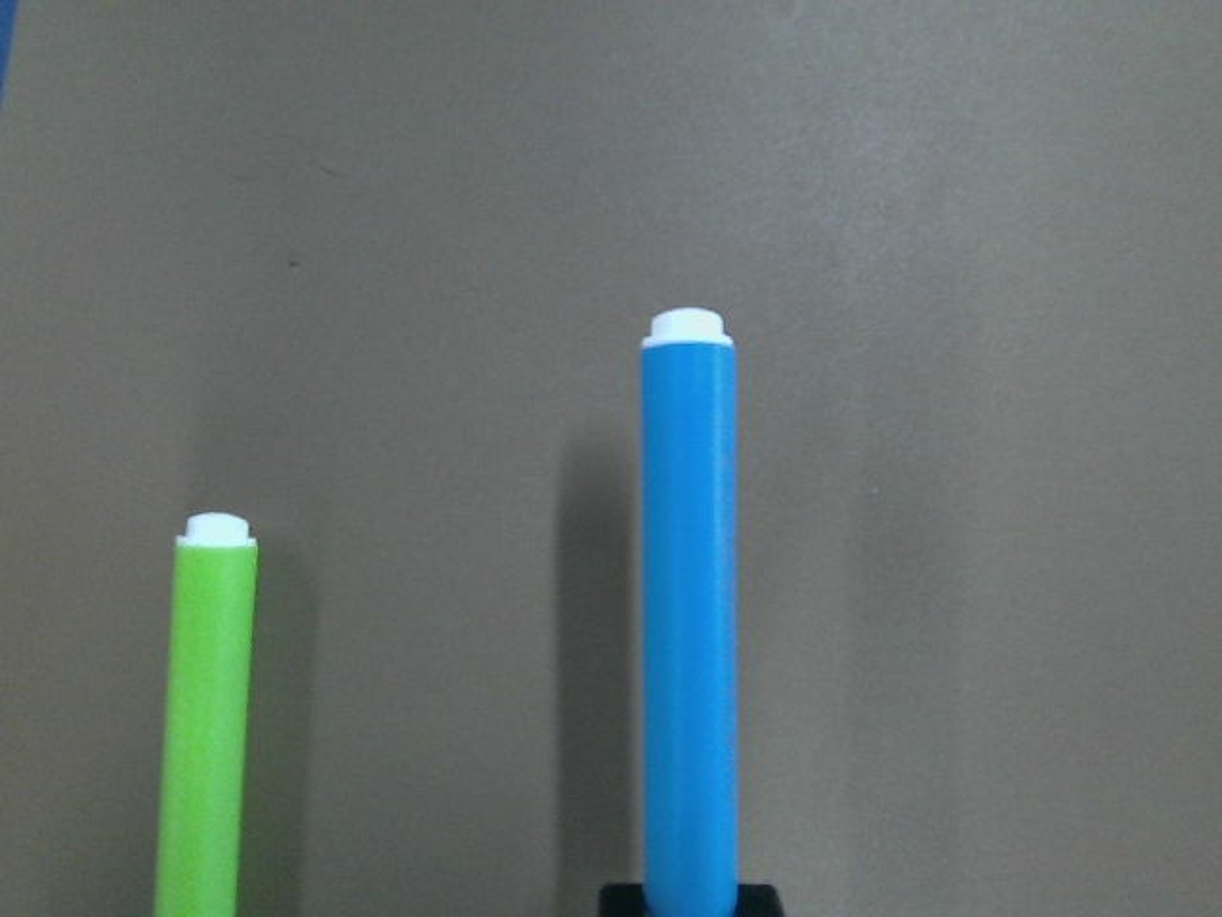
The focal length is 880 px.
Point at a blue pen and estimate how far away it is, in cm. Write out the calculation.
Position in the image: (690, 352)
Opposite edges: (643, 612), (733, 612)
Span in the image = 733 - 643 = 90 px
Physical span ≈ 1.3 cm
Distance from the camera = focal length × physical span / span in the image = 880 × 1.3 / 90 = 12.7 cm
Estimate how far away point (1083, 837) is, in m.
0.17
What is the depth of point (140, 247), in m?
0.18
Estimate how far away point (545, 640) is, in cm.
17.5
